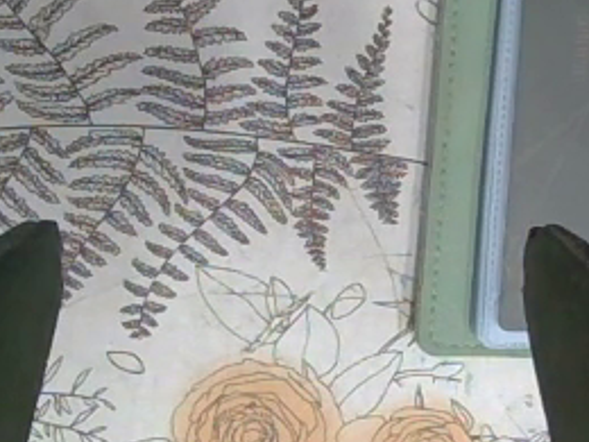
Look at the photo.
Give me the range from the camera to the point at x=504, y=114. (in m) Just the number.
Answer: 0.214
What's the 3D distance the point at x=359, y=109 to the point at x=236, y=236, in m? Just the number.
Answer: 0.040
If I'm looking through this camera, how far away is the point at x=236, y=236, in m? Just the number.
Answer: 0.223
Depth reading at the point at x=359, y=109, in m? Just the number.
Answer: 0.218
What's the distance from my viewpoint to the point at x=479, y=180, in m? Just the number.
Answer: 0.221
